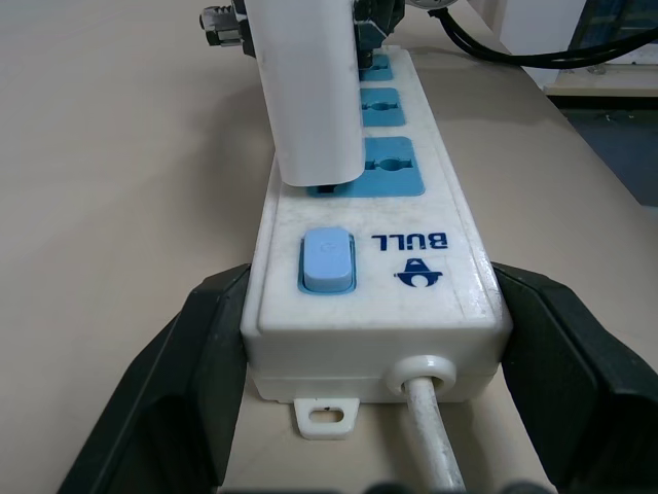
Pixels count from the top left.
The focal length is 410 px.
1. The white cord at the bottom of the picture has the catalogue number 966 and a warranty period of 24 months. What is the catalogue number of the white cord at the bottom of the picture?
The catalogue number of the white cord is 966.
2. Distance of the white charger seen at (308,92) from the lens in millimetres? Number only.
90
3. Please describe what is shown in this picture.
A white power strip with blue sockets and a blue switch lies on a pale surface between two dark gripper fingers, with plugs inserted at its far end.
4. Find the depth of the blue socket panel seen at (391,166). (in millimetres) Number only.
126
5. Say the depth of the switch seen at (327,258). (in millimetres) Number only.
90
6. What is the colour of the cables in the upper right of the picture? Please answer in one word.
Black
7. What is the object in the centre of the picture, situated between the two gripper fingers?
The object is a power strip.
